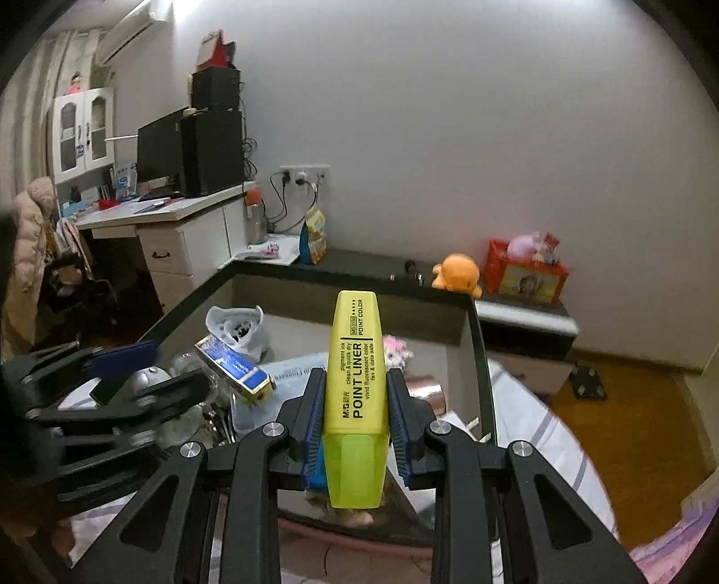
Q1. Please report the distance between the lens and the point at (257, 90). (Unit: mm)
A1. around 929 millimetres

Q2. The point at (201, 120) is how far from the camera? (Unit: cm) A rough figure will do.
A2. around 76 centimetres

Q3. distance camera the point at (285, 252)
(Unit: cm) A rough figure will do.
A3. around 112 centimetres

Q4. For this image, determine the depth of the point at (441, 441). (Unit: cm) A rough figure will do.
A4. around 7 centimetres

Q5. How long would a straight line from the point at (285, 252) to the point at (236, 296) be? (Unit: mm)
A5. around 837 millimetres

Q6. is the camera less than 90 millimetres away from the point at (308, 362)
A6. no

